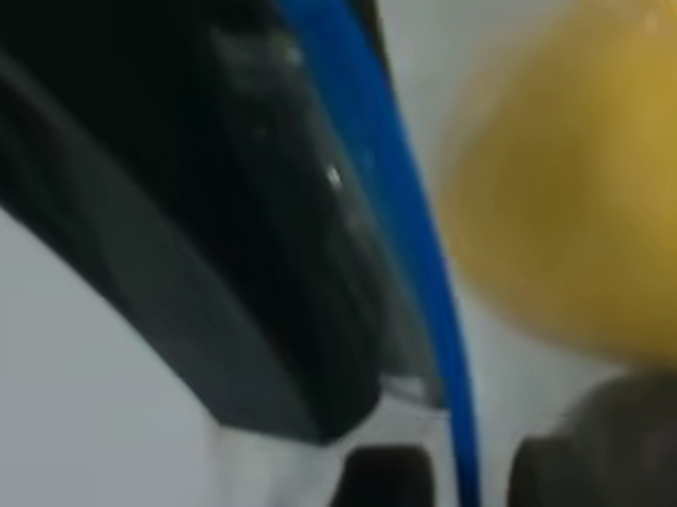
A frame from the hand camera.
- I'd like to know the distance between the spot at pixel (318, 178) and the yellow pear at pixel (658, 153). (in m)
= 0.098
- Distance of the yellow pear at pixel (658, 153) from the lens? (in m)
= 0.205
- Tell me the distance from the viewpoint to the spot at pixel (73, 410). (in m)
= 0.486
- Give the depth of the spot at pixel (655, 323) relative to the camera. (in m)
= 0.225
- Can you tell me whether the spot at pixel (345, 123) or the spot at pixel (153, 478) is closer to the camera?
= spot at pixel (345, 123)
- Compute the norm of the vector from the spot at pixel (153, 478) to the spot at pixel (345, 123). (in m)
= 0.396
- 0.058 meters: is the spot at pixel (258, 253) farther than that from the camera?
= yes
